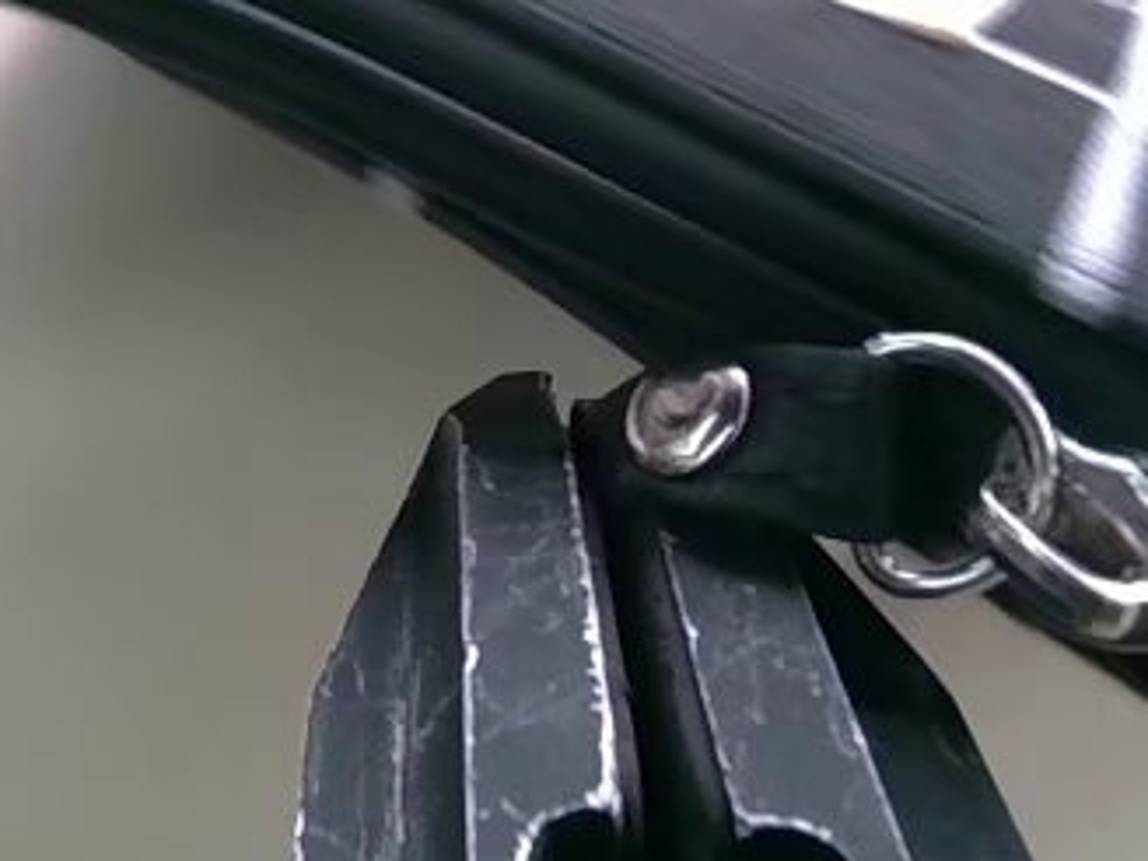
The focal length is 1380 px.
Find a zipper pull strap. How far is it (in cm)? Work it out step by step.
Position in the image: (915, 449)
Edge pixels: (878, 586), (946, 336)
Span in pixels = sqrt((946 - 878)^2 + (586 - 336)^2) = 259 px
True span ≈ 1.4 cm
Depth = focal length * true span / span in pixels = 1380 * 1.4 / 259 = 7.5 cm
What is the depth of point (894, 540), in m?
0.072
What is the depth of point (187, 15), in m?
0.093
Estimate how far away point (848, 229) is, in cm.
7.8
